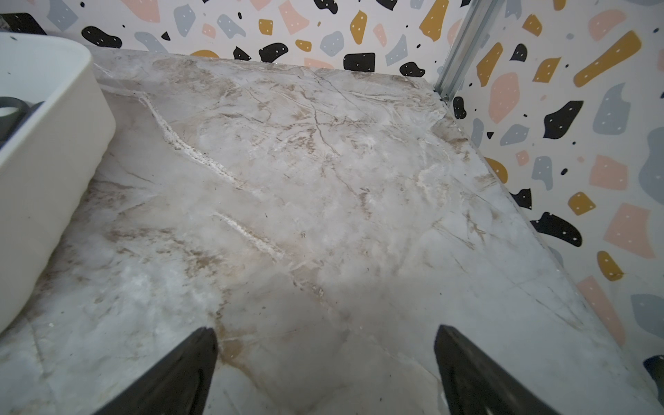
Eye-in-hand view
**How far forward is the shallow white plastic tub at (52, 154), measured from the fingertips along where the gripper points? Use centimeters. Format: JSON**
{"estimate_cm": 8.7}

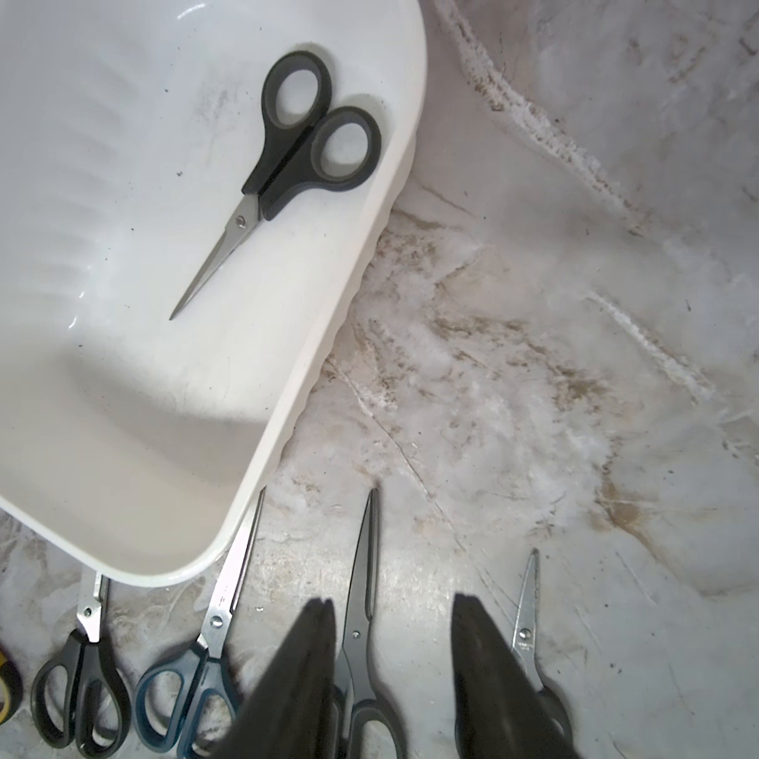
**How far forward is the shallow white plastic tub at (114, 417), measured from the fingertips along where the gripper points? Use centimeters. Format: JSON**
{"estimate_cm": 14.8}

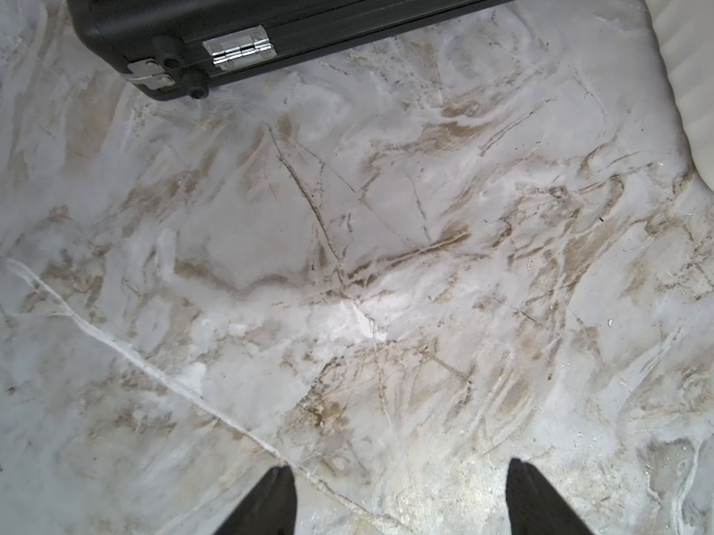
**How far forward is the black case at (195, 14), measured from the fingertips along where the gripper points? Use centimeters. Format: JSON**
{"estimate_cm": 14.0}

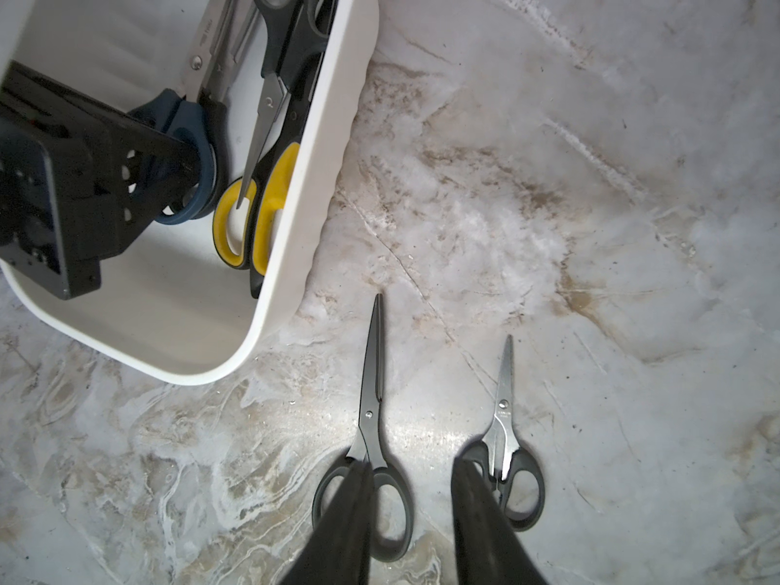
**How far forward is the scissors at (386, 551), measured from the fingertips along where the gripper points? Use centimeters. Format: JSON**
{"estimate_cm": 7.0}

